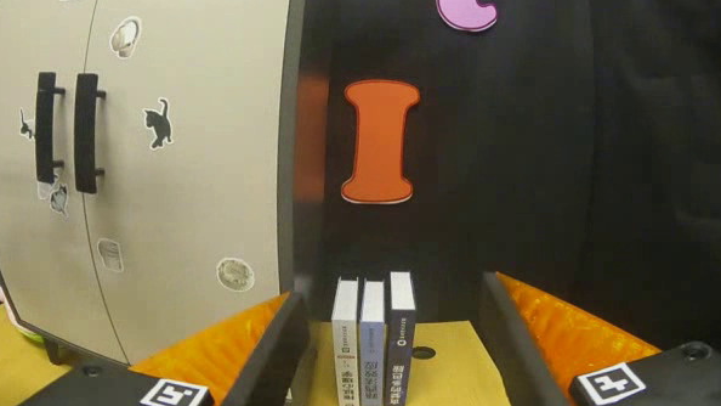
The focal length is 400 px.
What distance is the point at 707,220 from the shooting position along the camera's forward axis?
62.8 cm

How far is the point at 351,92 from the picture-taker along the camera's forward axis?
832 mm

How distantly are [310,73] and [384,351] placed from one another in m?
0.48

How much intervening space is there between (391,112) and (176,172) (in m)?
0.57

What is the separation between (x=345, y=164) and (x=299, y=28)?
0.54 metres

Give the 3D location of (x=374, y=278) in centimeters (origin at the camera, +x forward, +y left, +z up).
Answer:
(73.0, -2.5, -16.6)

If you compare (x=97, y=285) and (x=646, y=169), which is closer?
(x=97, y=285)

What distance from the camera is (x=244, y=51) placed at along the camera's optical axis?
35.8cm

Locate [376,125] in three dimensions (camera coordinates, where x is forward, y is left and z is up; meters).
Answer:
(0.857, -0.037, 0.196)

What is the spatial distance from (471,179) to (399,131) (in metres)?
0.22

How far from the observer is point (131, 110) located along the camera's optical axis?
0.37m

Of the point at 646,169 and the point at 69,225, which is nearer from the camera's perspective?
the point at 69,225

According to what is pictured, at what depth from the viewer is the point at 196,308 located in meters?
0.44

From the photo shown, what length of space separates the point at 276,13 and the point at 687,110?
0.91m

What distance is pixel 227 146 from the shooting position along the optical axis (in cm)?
38.5

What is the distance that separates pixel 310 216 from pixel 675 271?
867 mm

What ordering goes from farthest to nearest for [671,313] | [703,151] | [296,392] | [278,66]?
[671,313]
[703,151]
[296,392]
[278,66]

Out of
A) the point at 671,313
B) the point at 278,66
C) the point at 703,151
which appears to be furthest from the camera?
the point at 671,313

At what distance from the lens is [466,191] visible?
0.92 meters

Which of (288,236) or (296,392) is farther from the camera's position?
(296,392)

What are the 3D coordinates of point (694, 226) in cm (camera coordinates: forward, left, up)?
(66.0, -77.0, -11.9)

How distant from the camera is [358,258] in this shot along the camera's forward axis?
37.04 inches

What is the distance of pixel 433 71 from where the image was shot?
84.4 centimetres
